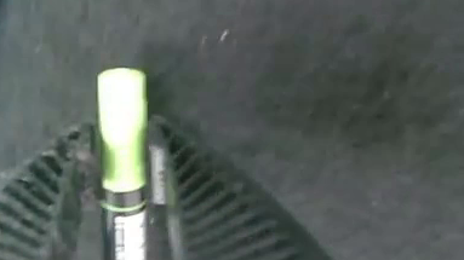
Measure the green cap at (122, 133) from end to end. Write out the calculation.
Actual span ≈ 2.8 cm
Edges: (122, 68), (122, 191)
Span in the image = 191 - 68 = 123 px
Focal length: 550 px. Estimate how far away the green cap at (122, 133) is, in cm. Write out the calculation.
Depth = focal length * actual span / span in the image = 550 * 2.8 / 123 = 12.5 cm
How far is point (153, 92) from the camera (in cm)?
13.4
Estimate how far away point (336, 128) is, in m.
0.136
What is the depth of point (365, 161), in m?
0.140
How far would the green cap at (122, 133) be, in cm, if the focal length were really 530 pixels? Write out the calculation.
Depth = focal length * actual span / span in the image = 530 * 2.8 / 123 = 12.1 cm
